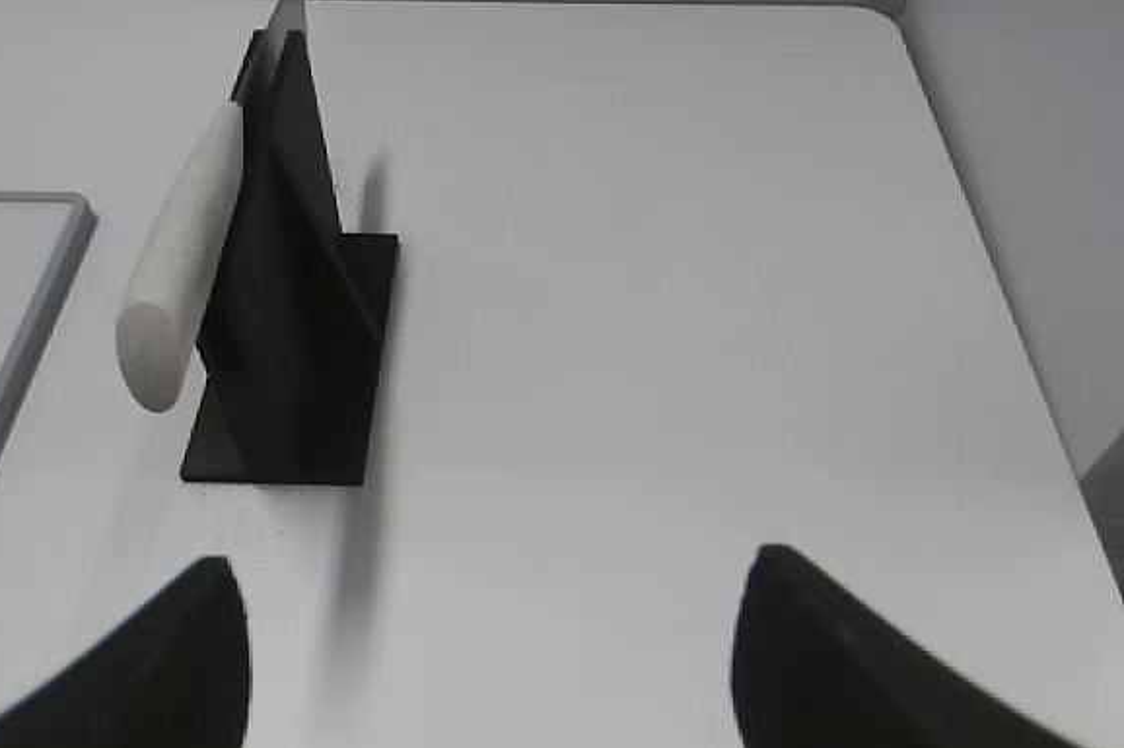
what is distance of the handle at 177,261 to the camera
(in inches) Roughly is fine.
11 in
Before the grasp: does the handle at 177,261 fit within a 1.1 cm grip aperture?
no
